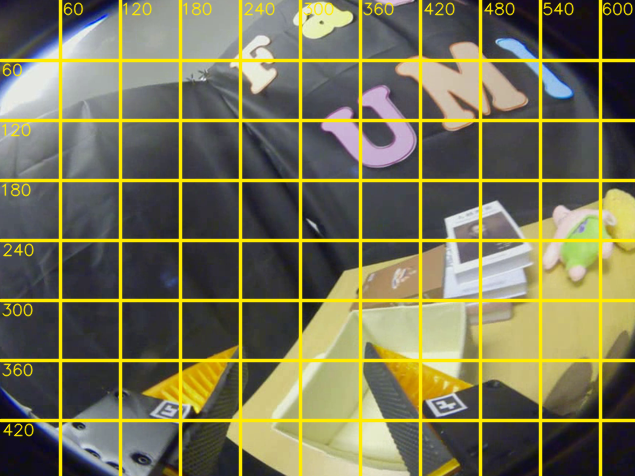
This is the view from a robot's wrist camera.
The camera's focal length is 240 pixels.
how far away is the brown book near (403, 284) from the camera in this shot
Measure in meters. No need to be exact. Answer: 0.55 m
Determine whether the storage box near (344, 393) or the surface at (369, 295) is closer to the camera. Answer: the storage box near (344, 393)
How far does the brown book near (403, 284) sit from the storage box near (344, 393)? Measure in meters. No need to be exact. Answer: 0.34 m
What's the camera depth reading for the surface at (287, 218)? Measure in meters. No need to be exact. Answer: 0.97 m
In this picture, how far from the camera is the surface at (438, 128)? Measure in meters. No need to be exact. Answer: 0.66 m
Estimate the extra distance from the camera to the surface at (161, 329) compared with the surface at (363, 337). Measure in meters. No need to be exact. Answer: 0.15 m
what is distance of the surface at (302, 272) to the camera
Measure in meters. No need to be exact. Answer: 0.96 m
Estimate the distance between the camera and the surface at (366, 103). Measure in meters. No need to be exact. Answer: 0.74 m
